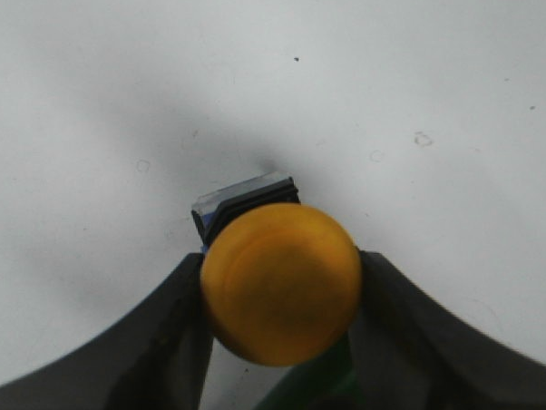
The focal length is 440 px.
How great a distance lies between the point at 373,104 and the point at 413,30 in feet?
0.12

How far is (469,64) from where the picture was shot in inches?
7.92

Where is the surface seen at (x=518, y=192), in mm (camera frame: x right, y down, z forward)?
(120, -6, 218)

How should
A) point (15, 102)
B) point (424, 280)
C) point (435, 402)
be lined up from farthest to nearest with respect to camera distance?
point (424, 280)
point (15, 102)
point (435, 402)

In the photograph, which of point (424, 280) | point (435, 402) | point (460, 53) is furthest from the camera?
point (424, 280)

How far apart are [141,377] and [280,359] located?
43 mm

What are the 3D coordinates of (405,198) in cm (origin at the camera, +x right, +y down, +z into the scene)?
(6.3, -0.3, 21.1)

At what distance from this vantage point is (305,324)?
0.10 meters

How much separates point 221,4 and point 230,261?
12.4 centimetres

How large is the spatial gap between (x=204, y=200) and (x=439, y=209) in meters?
0.12

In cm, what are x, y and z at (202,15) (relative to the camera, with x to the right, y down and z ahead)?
(-2.9, -7.8, 18.1)

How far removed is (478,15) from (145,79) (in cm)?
15.0

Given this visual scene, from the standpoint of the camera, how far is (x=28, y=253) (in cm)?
19.2

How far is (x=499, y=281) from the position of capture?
0.744 ft

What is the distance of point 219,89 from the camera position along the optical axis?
0.618ft

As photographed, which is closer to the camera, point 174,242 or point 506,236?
point 174,242

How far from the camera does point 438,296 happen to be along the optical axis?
0.22 metres

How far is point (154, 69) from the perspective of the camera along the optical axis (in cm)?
18.3

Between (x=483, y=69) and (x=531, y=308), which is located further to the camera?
(x=531, y=308)

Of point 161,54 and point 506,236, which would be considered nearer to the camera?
point 161,54

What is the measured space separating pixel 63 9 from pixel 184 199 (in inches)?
3.50

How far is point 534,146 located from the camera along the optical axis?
0.21 metres

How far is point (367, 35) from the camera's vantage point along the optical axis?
0.19 m
